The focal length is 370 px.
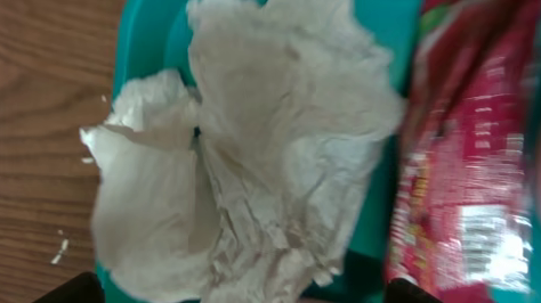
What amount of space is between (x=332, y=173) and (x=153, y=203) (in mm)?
65

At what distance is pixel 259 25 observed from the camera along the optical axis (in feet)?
0.45

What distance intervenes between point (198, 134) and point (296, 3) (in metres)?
0.06

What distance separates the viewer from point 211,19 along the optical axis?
0.14 metres

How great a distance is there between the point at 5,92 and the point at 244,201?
0.13 m

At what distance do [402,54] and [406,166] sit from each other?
4.7cm

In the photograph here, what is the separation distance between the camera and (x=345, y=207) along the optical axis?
0.470 ft

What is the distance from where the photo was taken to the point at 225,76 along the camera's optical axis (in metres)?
0.13

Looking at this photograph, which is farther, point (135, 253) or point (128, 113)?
point (128, 113)

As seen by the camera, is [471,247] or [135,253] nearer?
[135,253]

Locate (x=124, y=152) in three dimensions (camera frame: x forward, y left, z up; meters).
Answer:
(0.122, 0.049, 0.000)

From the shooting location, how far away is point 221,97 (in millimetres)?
133

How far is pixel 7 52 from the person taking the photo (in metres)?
0.17

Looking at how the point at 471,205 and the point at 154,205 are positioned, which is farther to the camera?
the point at 471,205

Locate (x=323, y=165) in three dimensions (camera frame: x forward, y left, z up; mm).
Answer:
(138, -19, -5)

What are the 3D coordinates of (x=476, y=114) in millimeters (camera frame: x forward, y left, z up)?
(131, -70, 12)

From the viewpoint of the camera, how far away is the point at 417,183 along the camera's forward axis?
139mm

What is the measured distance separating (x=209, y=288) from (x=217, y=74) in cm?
7.6

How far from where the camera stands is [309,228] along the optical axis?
139mm

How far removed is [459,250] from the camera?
0.15 m

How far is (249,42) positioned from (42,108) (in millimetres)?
107
